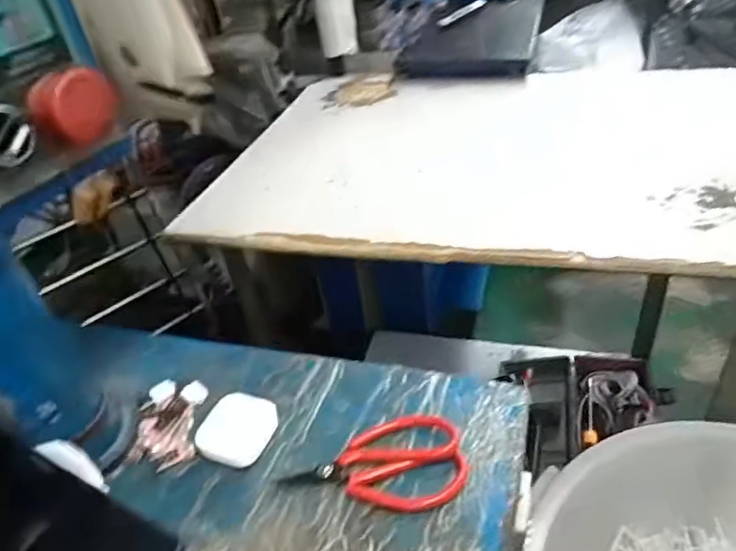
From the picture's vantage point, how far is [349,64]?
4.076 ft

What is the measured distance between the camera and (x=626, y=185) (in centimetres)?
75.9

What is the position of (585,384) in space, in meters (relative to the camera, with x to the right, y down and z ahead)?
(0.494, 0.248, 1.264)

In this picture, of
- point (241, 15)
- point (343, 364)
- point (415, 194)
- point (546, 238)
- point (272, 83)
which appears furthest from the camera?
point (241, 15)

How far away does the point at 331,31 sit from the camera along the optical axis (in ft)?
3.830

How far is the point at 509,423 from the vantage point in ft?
1.303

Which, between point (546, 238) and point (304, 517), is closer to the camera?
point (304, 517)

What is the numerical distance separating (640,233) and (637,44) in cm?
152.1

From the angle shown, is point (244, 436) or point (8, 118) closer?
point (8, 118)

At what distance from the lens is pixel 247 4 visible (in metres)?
2.481

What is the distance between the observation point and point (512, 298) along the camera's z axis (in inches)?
67.62

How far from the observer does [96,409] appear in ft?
1.348

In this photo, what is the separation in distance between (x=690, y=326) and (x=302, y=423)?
1710mm

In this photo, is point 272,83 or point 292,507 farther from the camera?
point 272,83

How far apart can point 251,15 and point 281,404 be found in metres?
2.452

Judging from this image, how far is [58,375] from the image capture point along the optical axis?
0.381 metres

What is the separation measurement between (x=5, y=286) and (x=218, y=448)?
170 mm

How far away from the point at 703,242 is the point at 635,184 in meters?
0.139

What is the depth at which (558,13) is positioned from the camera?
1.683 metres

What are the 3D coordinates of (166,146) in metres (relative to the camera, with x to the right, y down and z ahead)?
(-0.533, -0.342, 1.515)

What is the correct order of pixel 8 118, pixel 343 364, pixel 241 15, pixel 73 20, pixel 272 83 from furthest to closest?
pixel 241 15 > pixel 272 83 > pixel 343 364 > pixel 73 20 > pixel 8 118

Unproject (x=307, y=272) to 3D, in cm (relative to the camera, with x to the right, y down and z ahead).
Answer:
(-17.6, -0.8, 166.0)

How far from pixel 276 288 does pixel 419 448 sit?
1398 millimetres
